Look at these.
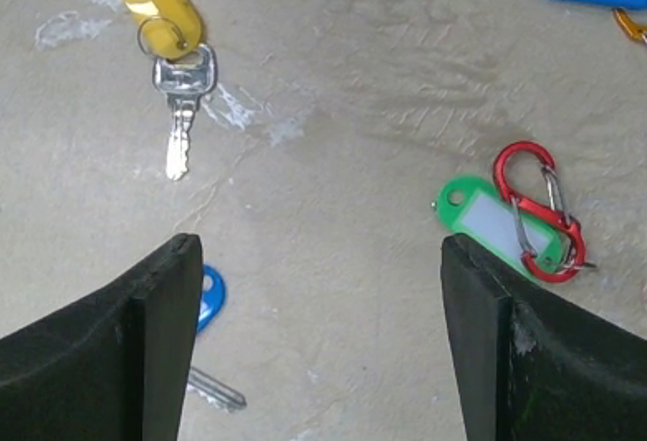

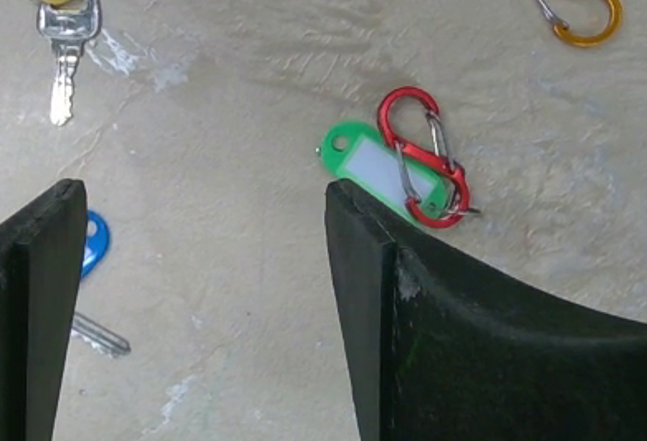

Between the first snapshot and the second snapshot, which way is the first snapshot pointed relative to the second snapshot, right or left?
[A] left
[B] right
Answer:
A
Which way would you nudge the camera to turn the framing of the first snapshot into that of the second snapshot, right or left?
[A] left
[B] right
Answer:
B
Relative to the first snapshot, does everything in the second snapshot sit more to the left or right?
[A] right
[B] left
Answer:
B
